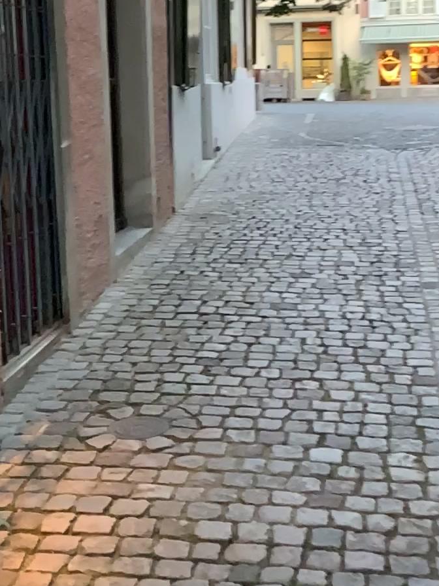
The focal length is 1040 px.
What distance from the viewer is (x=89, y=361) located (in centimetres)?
402

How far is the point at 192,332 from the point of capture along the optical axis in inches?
173

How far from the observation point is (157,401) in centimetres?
362

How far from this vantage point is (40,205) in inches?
163

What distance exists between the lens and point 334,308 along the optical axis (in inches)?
186

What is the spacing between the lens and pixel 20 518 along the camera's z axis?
9.10 ft

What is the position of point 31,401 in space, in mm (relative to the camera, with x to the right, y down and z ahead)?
(-638, 362, 3602)

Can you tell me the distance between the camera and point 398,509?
282 cm

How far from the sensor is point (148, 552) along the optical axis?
8.58ft

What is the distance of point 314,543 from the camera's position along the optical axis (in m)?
2.66
